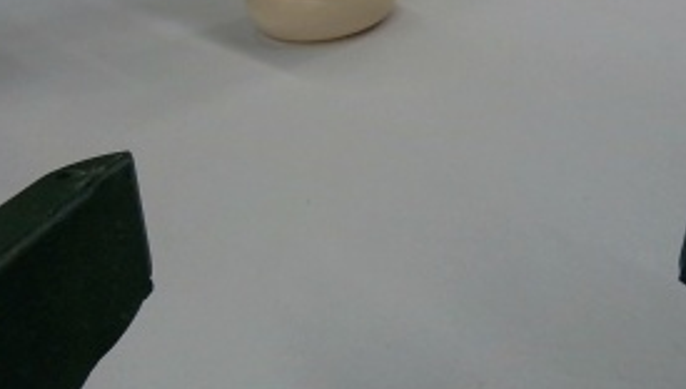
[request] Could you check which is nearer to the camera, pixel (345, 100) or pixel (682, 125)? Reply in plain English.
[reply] Should be pixel (682, 125).
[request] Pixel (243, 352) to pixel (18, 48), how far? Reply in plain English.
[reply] Close to 350 mm.
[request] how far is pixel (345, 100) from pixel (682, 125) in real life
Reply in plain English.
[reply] About 158 mm apart.
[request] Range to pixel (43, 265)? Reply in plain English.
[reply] Roughly 68 mm from the viewpoint.
